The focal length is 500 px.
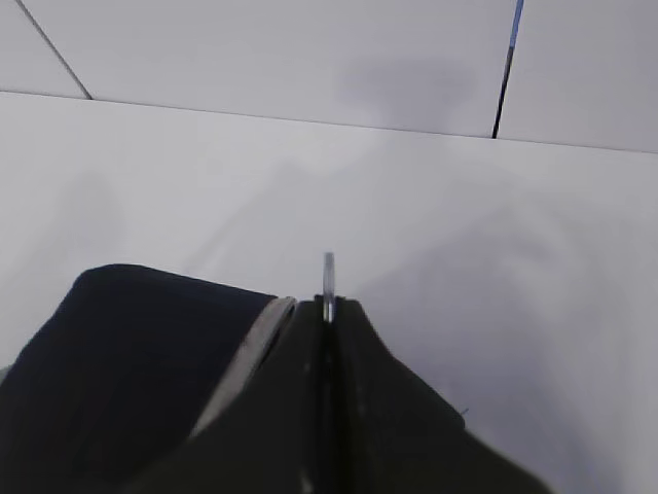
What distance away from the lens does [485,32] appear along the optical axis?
1.100ft

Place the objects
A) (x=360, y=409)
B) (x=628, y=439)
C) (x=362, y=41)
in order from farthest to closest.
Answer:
(x=362, y=41) > (x=628, y=439) > (x=360, y=409)

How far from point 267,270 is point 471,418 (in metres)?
0.175

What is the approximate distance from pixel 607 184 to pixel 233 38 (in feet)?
1.002

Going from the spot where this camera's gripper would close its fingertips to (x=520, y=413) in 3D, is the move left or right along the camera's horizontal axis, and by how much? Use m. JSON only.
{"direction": "right", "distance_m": 0.114}

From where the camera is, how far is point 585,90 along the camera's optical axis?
0.354 m

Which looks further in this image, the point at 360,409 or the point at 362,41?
the point at 362,41

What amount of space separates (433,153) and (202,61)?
0.696 feet

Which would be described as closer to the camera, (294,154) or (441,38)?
(441,38)

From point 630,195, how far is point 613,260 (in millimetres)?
58

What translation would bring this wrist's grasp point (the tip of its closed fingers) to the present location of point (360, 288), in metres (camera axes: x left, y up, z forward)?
(-0.022, -0.018, 0.242)

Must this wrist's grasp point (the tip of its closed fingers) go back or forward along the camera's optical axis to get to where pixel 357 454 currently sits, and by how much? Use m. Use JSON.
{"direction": "back", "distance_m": 0.057}

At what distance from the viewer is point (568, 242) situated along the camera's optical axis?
14.02 inches

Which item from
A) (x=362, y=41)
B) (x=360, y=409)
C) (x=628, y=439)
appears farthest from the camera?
(x=362, y=41)

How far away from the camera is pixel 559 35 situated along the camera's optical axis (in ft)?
1.056

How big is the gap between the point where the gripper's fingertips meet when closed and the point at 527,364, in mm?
238

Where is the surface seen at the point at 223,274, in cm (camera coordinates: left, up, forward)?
(8.3, -3.5, 38.9)

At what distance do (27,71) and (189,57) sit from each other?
0.206m

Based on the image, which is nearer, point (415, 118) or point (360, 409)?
point (360, 409)

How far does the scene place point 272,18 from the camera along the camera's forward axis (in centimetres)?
37.2

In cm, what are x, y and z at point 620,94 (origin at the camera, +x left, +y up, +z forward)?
(-19.8, 9.2, 34.9)

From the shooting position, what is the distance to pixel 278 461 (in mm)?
61

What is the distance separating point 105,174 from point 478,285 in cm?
34.5

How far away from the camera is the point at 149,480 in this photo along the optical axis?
2.26 inches

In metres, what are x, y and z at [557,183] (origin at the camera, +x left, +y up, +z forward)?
(-0.171, 0.034, 0.383)

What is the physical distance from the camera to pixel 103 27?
0.430m

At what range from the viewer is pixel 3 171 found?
0.495 m
